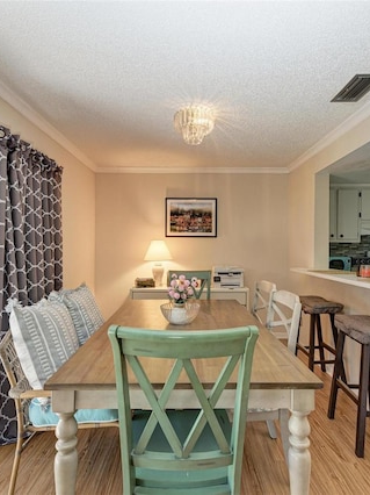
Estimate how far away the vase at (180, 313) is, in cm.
205.7
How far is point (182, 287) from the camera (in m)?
2.031
